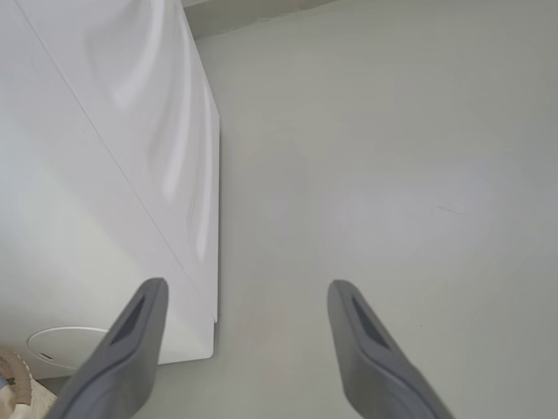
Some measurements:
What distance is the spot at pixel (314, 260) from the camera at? ~18.4 in
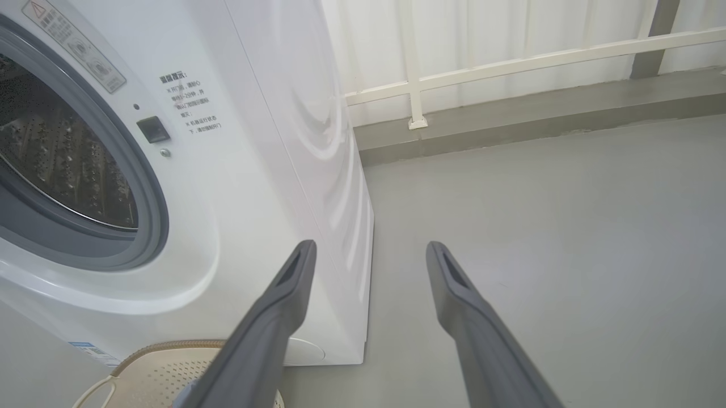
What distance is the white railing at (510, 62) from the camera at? ~34.1 in
